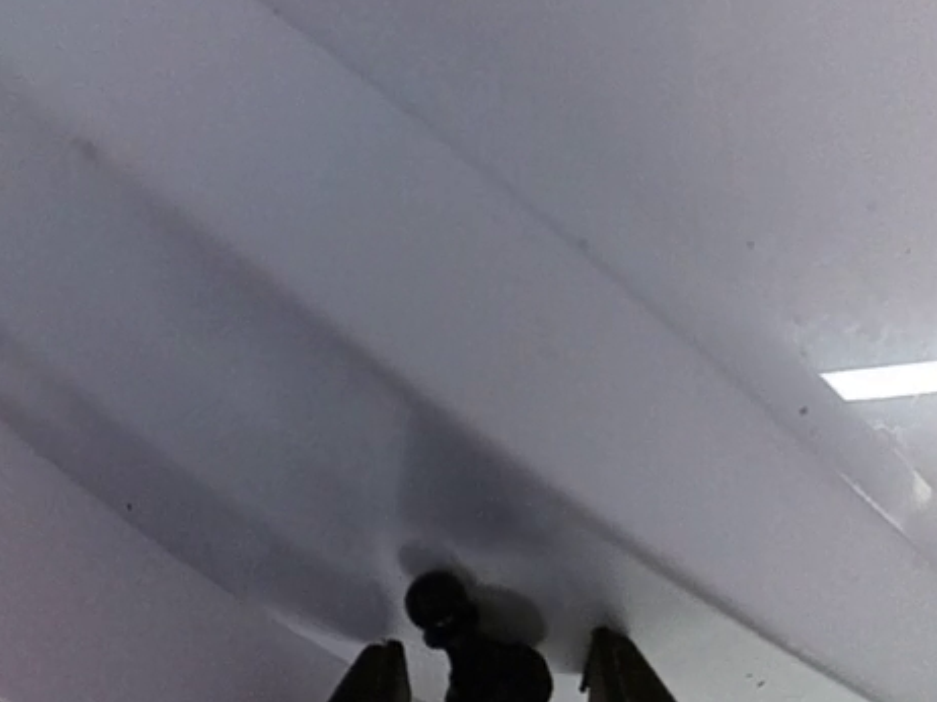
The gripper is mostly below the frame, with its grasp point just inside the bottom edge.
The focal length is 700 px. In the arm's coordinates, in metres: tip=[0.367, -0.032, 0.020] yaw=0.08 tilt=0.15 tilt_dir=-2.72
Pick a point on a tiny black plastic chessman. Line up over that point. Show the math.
Tiny black plastic chessman: at (501, 684)
Spot straight below the gripper: (498, 672)
Offset right in the picture ≈ 0.002 m
Offset up in the picture ≈ 0.007 m
Picture right, in the arm's axes = (cos(yaw), sin(yaw)) = (cos(0.08), sin(0.08)) = (0.997, 0.080)
Picture up, in the arm's axes = (-sin(yaw), cos(yaw)) = (-0.080, 0.997)
Move = offset right × picture right + offset up × picture up = 0.002 × (0.997, 0.080) + 0.007 × (-0.080, 0.997) = (0.001, 0.007) m
Target = tip + move = (0.367, -0.032) + (0.001, 0.007) = (0.368, -0.025) m
Length of the move = √(0.001² + 0.007²) = 0.007 m
Already lined up (within 0.02 m)? 0.007 < 0.02, so yes
